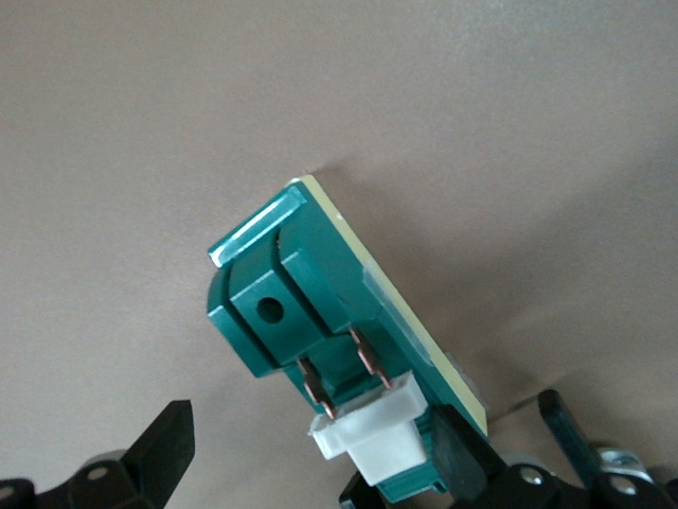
The 3D distance between pixel <485, 467> and pixel <87, 81> comes to 200 millimetres.
The 3D distance between pixel <348, 431> and pixel <629, 165> comes to 125 millimetres.
The 3D distance between pixel <382, 446> and pixel <206, 169> comes to 123 millimetres.
Between pixel <87, 81> and pixel <382, 446>, the one lying at greater depth is pixel <87, 81>.
The depth of pixel <348, 431> is 129 millimetres.
